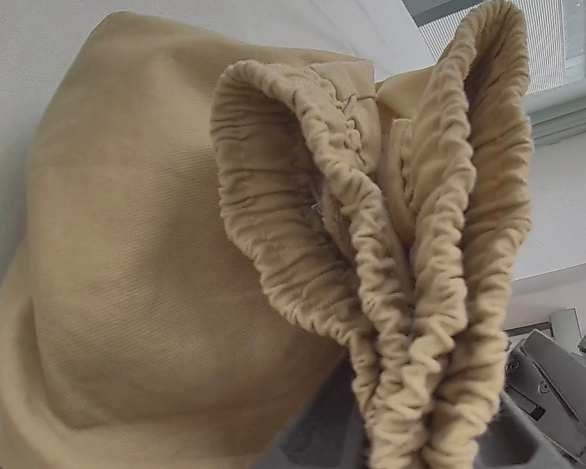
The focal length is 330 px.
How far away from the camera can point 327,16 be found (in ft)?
1.346

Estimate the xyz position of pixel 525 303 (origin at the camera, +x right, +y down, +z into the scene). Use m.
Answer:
(1.606, 0.569, 2.000)

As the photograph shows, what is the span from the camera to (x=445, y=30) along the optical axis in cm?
104.6

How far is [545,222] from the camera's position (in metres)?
1.507

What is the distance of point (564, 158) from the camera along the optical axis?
1430mm

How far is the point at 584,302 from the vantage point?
1725 millimetres

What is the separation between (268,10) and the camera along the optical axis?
12.16 inches

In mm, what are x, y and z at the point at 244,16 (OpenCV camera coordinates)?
(-57, -199, 279)

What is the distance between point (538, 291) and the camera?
191.8 centimetres

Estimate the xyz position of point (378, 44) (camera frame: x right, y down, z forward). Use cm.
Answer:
(15.4, -37.6, 57.7)

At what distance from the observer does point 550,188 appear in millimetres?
1488

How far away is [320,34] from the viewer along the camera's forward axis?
38.6 cm
